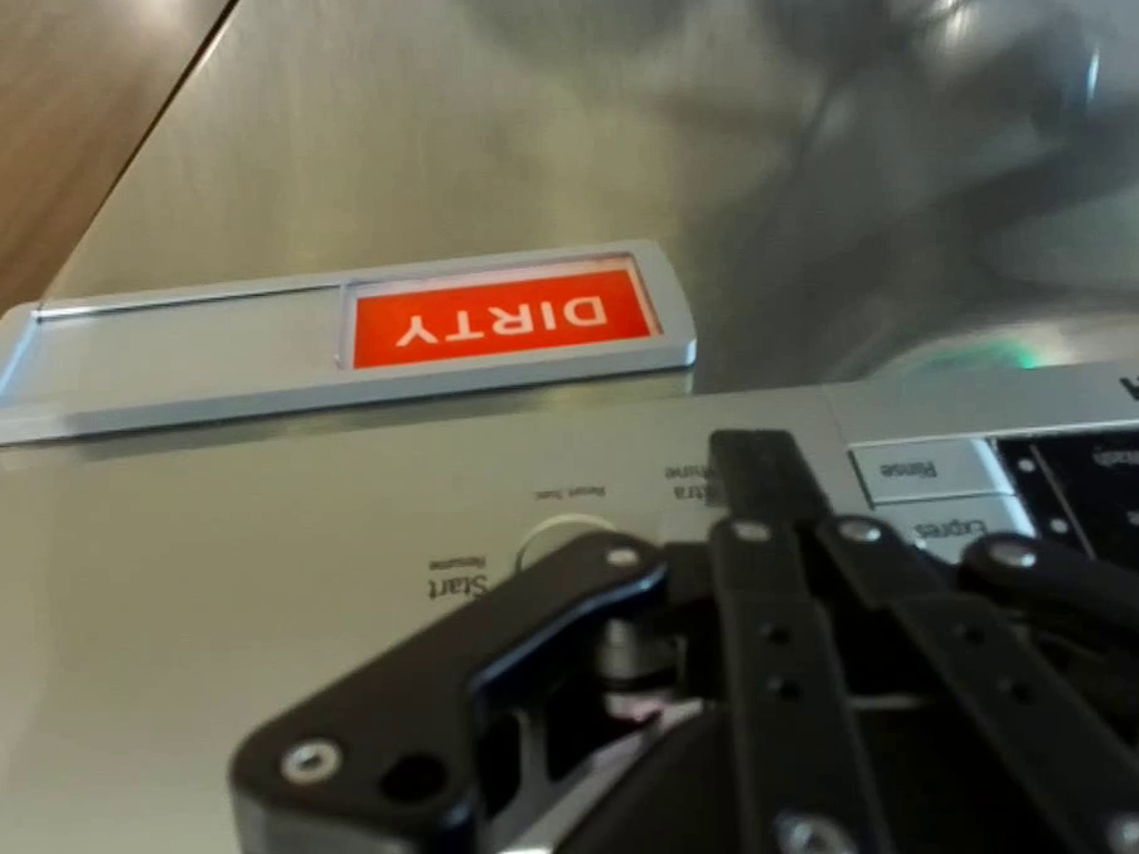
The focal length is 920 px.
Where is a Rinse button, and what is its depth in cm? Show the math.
Location: (920, 471)
Endpoints: (859, 475), (998, 463)
Size in the image = √((998 − 859)² + (475 − 463)²) = 140 px
True size ≈ 2.9 cm
Depth = focal length × true size ÷ size in the image = 920 × 2.9 ÷ 140 = 19.1 cm
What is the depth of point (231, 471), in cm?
19.5
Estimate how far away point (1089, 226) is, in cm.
30.0
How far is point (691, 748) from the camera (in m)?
0.09
